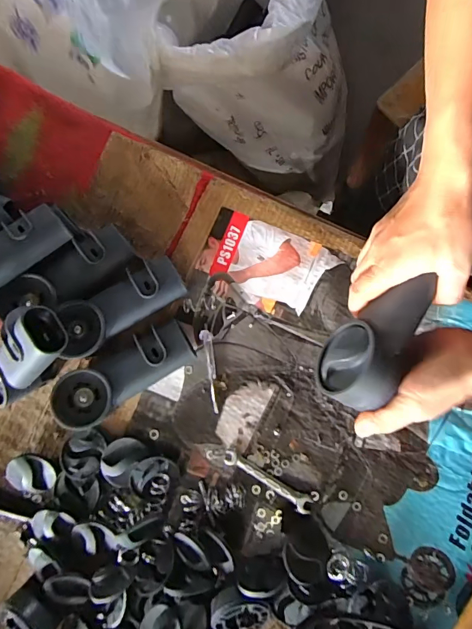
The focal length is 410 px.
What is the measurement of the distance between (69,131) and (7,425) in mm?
394

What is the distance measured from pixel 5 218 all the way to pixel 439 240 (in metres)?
0.479

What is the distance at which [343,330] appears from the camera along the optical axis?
1.136 ft

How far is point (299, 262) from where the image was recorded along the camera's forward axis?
0.510 meters

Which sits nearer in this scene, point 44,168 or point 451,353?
point 451,353

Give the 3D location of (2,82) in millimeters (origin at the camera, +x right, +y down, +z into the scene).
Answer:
(-310, -319, 555)

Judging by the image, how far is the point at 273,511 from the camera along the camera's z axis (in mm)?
523

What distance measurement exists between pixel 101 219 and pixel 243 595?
472 millimetres

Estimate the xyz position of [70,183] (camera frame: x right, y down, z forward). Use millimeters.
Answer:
(-217, -181, 556)

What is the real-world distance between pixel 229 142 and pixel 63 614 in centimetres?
83.4

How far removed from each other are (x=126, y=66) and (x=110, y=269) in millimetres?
425

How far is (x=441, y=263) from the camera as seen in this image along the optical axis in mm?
288

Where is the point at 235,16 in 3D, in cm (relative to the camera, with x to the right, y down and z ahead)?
(0.0, -73.8, 92.3)

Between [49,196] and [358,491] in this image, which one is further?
[49,196]

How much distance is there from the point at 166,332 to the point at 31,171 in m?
0.293

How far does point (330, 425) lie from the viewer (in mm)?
513

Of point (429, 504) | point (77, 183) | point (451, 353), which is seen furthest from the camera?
point (77, 183)

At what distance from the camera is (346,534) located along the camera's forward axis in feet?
1.670

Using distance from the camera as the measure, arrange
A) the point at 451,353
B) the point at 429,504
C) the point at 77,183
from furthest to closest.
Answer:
1. the point at 77,183
2. the point at 429,504
3. the point at 451,353

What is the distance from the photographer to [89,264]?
0.507m

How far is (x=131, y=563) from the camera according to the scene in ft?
1.699

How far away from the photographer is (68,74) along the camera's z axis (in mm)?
720

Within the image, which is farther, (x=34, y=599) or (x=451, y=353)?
(x=34, y=599)
